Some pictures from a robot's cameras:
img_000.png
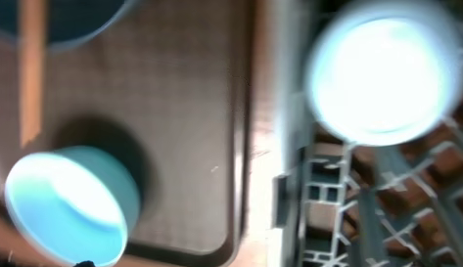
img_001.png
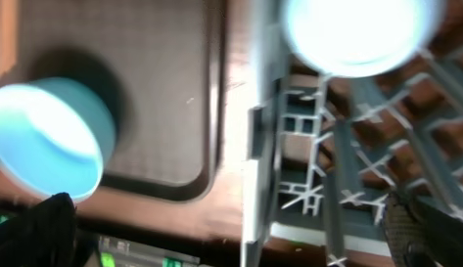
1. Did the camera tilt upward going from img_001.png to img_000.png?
Yes
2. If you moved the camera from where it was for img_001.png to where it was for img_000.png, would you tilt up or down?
Up
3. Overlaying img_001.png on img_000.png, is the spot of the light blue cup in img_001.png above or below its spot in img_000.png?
Above
